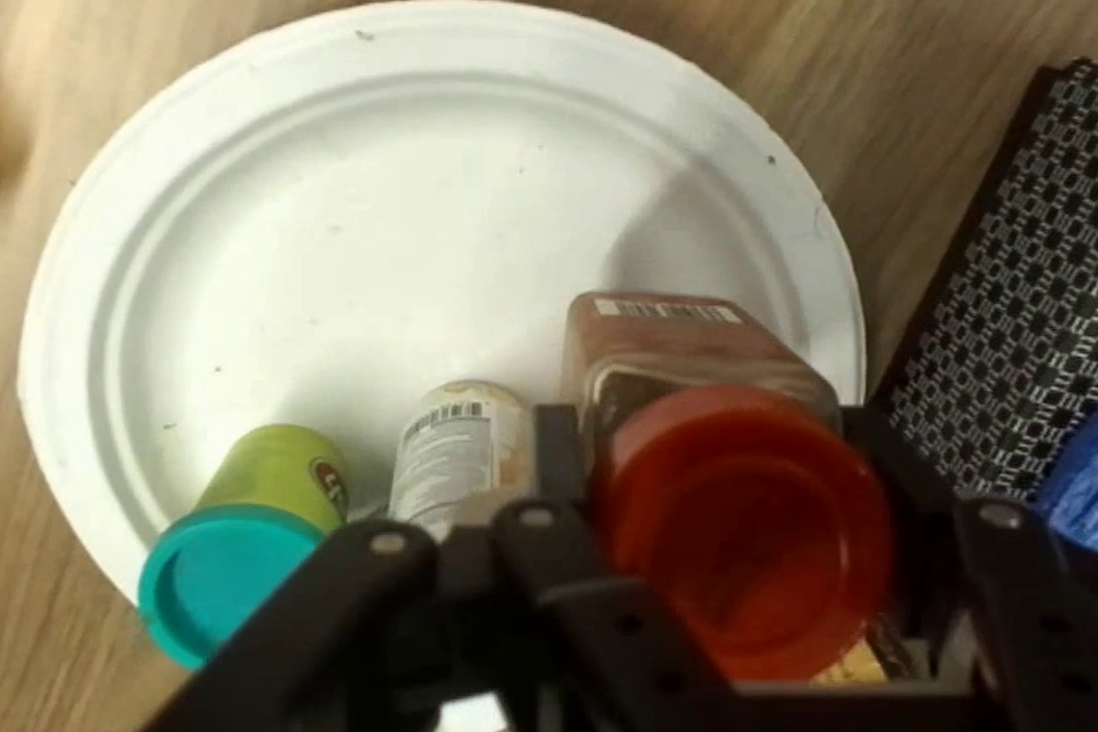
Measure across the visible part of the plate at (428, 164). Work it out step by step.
Physical size ≈ 19.7 cm
Edges: (18, 365), (791, 152)
Apparent size = √((791 − 18)² + (365 − 152)²) = 802 px
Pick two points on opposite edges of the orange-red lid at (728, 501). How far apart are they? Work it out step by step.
Physical size ≈ 4.4 cm
Edges: (639, 413), (861, 632)
Apparent size = √((861 − 639)² + (632 − 413)²) = 312 px
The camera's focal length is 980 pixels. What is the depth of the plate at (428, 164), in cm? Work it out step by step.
Depth = focal length × physical size / apparent size = 980 × 19.7 / 802 = 24.1 cm
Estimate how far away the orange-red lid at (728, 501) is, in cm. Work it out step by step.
Depth = focal length × physical size / apparent size = 980 × 4.4 / 312 = 13.8 cm
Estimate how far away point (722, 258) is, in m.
0.257
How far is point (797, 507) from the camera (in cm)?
13.6
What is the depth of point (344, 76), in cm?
22.8
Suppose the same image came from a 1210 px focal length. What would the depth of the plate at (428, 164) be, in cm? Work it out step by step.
Depth = focal length × physical size / apparent size = 1210 × 19.7 / 802 = 29.7 cm
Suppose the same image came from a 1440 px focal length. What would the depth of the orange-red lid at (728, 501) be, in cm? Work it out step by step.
Depth = focal length × physical size / apparent size = 1440 × 4.4 / 312 = 20.3 cm
